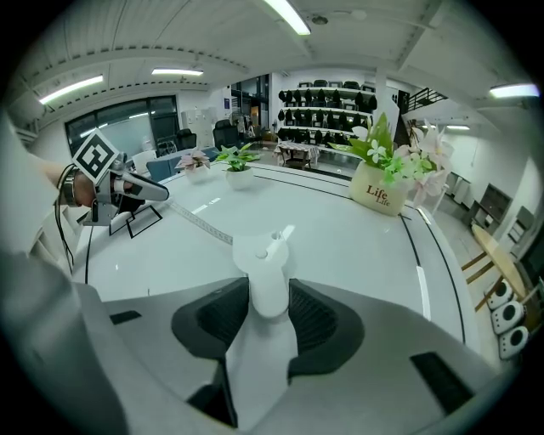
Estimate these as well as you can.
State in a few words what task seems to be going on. pulling out a marked strip
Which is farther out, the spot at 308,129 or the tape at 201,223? The spot at 308,129
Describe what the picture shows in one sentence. A gripper with black fingers holds a white object over a white table with potted plants, while another device with a square black-and-white marker is at the left and shelves of dark items stand in the background.
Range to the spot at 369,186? Around 20.5 cm
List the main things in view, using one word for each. gripper, table, plants, pots, chairs, shelves, lights
